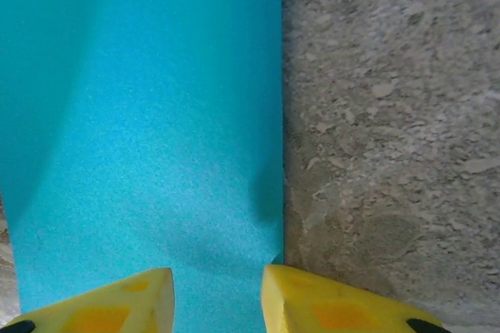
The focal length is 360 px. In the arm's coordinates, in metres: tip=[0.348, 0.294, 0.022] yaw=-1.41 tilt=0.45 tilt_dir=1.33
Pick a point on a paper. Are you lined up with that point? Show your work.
Paper: at (135, 131)
Spot straight below the gripper: (225, 276)
Error right in the picture ≈ -0.024 m
Error up in the picture ≈ 0.039 m
Picture right, in the arm's axes = (cos(yaw), sin(yaw)) = (cos(-1.41), sin(-1.41)) = (0.160, -0.987)
Picture up, in the arm's axes = (-sin(yaw), cos(yaw)) = (0.987, 0.160)
Move = error right × picture right + error up × picture up = -0.024 × (0.160, -0.987) + 0.039 × (0.987, 0.160) = (0.035, 0.030) m
Goal = tip + move = (0.348, 0.294) + (0.035, 0.030) = (0.383, 0.324) m
Length of the move = √(0.035² + 0.030²) = 0.046 m
Lined up (within 0.02 m)? 0.046 ≥ 0.02, so no
